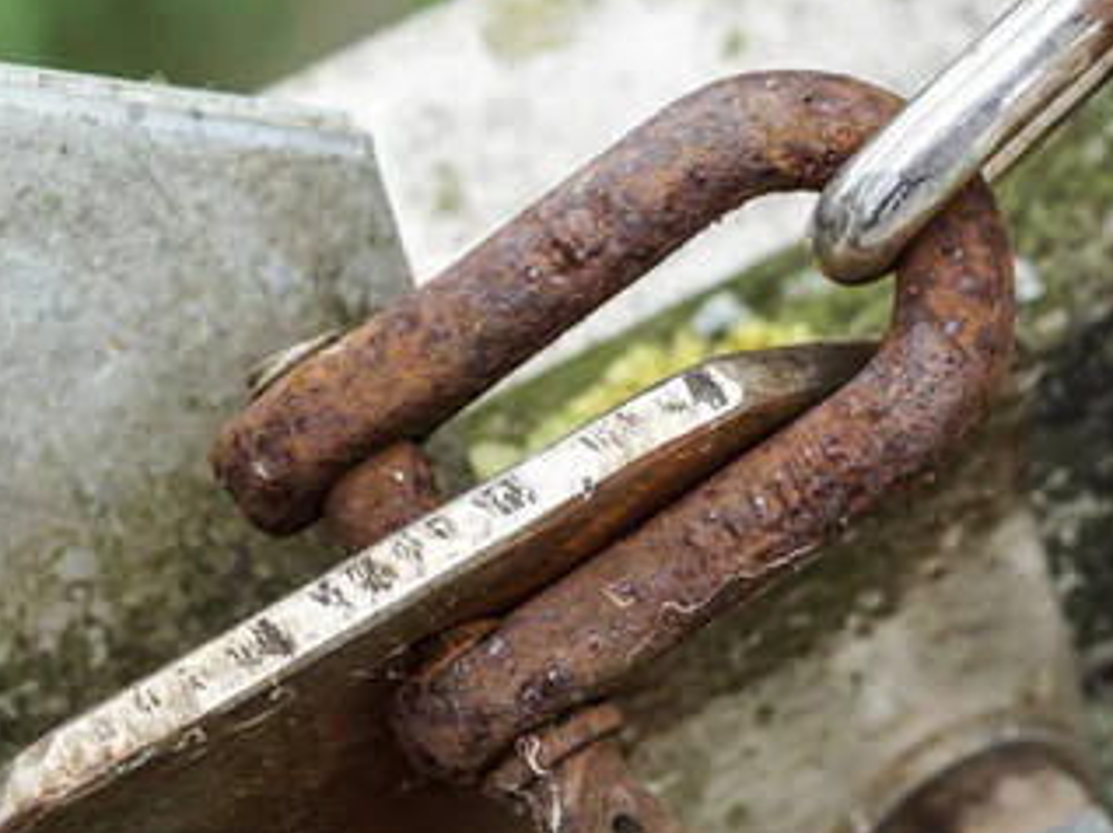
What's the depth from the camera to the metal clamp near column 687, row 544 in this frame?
In this image, the depth of the metal clamp near column 687, row 544 is roughly 23.8 centimeters.
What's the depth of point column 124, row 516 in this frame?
In this image, the depth of point column 124, row 516 is roughly 25.4 centimeters.
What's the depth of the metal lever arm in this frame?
In this image, the depth of the metal lever arm is roughly 24.0 centimeters.
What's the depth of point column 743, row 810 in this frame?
In this image, the depth of point column 743, row 810 is roughly 27.7 centimeters.
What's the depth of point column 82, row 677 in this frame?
In this image, the depth of point column 82, row 677 is roughly 25.7 centimeters.
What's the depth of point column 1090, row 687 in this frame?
In this image, the depth of point column 1090, row 687 is roughly 29.4 centimeters.
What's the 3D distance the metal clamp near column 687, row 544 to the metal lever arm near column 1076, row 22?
Taking depth into account, the metal clamp near column 687, row 544 and the metal lever arm near column 1076, row 22 are 3.9 centimeters apart.
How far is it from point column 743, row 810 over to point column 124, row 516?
The vector from point column 743, row 810 to point column 124, row 516 has a length of 4.9 centimeters.
